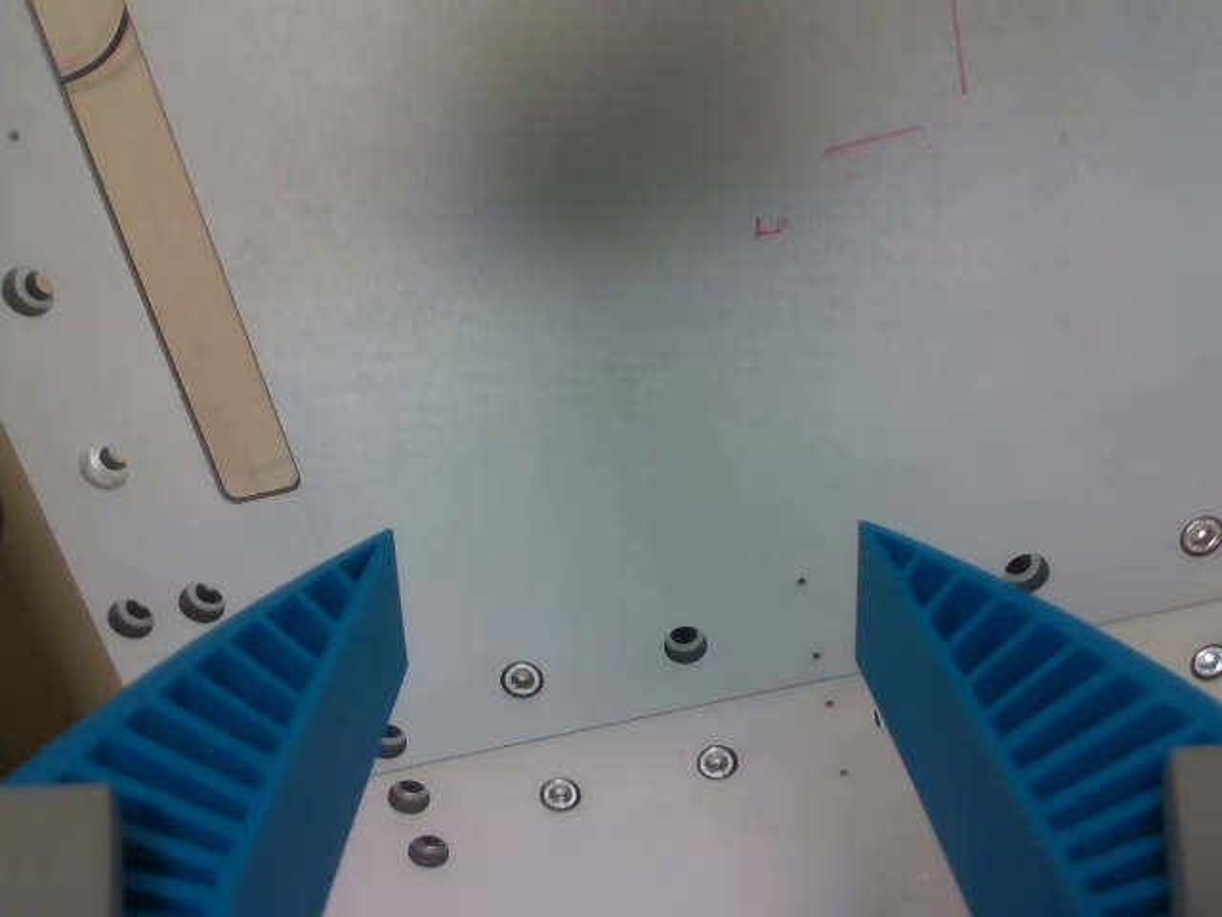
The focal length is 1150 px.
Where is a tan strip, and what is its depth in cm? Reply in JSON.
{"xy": [172, 268], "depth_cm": 47.4}
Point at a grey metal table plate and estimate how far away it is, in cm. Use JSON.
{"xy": [611, 381], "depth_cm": 49.8}
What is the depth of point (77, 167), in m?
0.455
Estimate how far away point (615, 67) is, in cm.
44.0
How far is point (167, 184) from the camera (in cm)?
45.8
